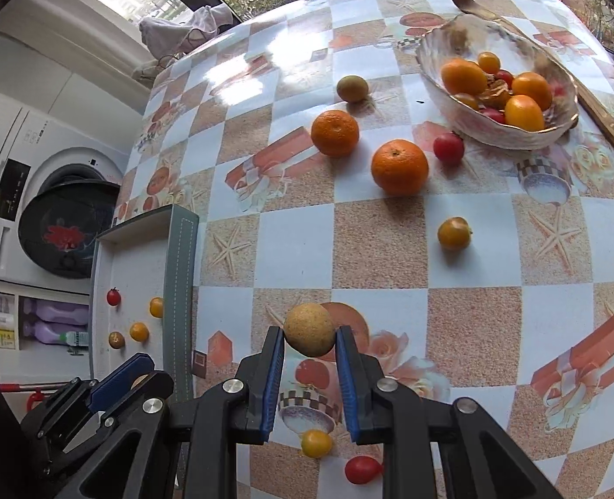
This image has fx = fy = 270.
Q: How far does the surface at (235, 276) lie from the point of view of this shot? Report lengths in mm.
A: I'd estimate 221 mm.
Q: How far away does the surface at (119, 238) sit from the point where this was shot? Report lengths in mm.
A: 313 mm from the camera.
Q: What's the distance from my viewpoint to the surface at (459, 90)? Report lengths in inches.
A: Estimated at 5.9 in.
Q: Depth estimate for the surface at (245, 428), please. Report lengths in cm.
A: 6.1 cm or so.
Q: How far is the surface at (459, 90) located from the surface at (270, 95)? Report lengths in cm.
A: Best guess: 19.2 cm.
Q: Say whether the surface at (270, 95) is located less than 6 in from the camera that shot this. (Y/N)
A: N
